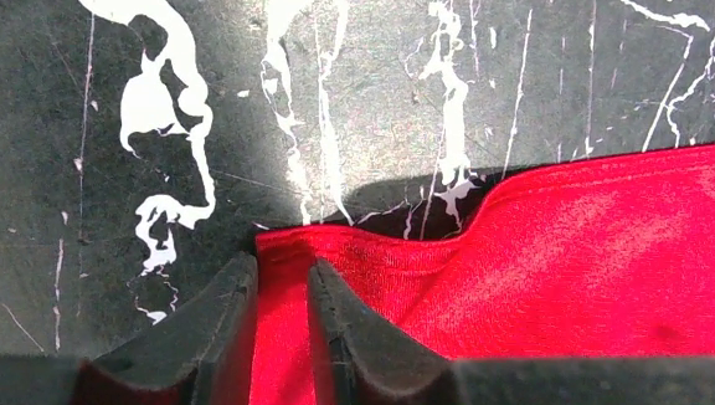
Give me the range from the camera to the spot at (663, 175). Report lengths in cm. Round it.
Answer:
around 18 cm
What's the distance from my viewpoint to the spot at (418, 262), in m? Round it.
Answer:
around 0.16 m
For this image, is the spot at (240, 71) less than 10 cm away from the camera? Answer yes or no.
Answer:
no
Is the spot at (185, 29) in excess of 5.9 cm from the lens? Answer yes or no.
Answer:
yes
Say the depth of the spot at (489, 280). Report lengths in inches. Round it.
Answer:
around 7 in
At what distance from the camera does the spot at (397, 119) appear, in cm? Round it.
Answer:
around 15 cm
